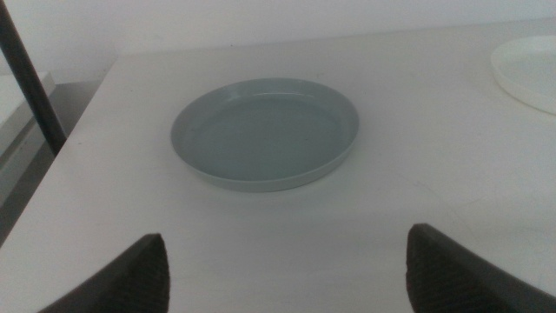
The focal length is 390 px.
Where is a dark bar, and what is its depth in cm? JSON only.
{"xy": [31, 83], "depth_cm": 38.0}
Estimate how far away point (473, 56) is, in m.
0.532
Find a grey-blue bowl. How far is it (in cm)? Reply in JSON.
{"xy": [264, 131], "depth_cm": 40.9}
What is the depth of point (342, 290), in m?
0.252
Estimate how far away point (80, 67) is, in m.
0.612
